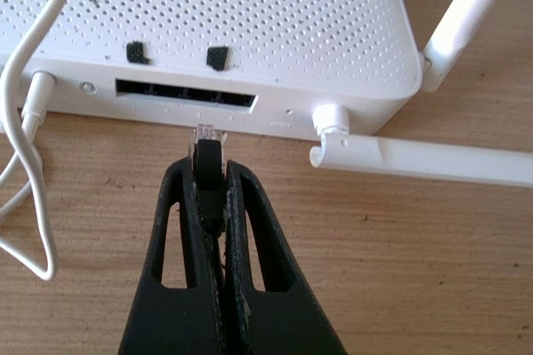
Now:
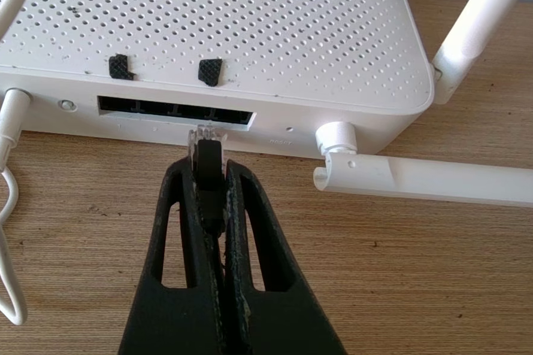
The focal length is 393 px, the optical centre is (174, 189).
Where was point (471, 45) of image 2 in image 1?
[459, 37]
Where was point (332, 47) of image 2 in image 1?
[328, 37]
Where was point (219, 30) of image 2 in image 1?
[226, 21]
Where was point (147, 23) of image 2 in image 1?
[161, 13]
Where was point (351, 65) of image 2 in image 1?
[346, 53]
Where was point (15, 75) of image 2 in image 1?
[42, 59]
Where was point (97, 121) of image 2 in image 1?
[114, 103]
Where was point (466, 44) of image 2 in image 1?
[455, 36]
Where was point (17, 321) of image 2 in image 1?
[43, 277]
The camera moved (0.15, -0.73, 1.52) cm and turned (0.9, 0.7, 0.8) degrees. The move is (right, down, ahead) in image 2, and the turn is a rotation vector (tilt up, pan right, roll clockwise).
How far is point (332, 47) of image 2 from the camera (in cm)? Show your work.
Match in image 1: (328, 37)
Lens distortion: small
With the camera's turn undone = (328, 37) rotated by (-0.9, -0.7, -0.8) degrees = (320, 43)
Disparity in x = 320 − 332 = -12 px
Pixels from centre = 320 − 174 = 146 px
Depth = (focal length × move right − pixels from centre × move ahead) / disparity = (393 × 0.15 − 146 × 1.52) / (-12) = (58.95 − 221.92) / (-12) = -162.97 / (-12) = 13.6 cm
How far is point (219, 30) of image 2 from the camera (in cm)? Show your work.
Match in image 1: (226, 21)
Lens distortion: small
With the camera's turn undone = (226, 21) rotated by (-0.9, -0.7, -0.8) degrees = (219, 28)
Disparity in y = 28 − 30 = -2 px, too small to triangulate
Depth by eye ≈ 14.1 cm
